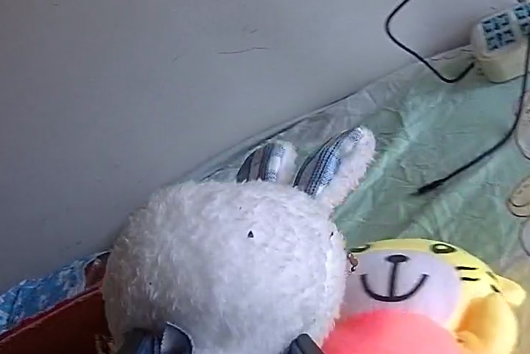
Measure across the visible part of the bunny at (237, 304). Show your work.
Real span ≈ 5.8 cm
Edge pixels: (105, 277), (332, 324)
Span in pixels = √((332 - 105)² + (324 - 277)²) = 232 px
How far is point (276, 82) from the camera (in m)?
0.66
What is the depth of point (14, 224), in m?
0.94
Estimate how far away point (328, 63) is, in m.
0.63
